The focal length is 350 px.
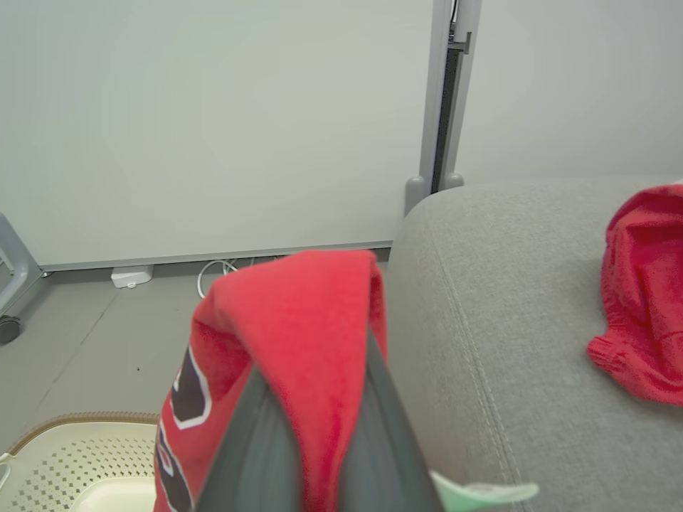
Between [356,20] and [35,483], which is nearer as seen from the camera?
[35,483]

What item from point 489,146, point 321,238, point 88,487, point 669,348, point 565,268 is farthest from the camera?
point 321,238

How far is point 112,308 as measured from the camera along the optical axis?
793mm

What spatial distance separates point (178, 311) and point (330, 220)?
405 mm

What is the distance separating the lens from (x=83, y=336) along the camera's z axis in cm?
72.5

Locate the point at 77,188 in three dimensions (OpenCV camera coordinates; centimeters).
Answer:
(-56.1, -14.3, 69.9)

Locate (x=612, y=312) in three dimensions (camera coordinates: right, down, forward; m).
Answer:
(0.188, 0.039, 0.245)

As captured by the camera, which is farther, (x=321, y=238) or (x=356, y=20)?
(x=321, y=238)

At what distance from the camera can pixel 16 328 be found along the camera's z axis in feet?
2.39

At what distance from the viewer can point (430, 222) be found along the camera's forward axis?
0.42 metres

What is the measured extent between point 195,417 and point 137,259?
838 millimetres

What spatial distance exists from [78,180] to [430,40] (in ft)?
2.42

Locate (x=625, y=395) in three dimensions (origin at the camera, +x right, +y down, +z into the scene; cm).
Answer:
(17.0, 8.4, 21.0)

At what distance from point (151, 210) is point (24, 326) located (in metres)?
0.42

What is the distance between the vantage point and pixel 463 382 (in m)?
0.26

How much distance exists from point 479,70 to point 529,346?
54.0cm

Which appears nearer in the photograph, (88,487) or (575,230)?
(575,230)

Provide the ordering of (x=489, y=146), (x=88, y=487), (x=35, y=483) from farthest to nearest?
(x=489, y=146) → (x=88, y=487) → (x=35, y=483)

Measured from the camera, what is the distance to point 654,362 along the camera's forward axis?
206 millimetres

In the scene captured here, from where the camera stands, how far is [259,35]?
0.56 m

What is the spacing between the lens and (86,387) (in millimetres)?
626

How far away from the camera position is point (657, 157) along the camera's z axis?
0.72 m

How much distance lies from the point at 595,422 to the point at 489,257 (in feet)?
0.53
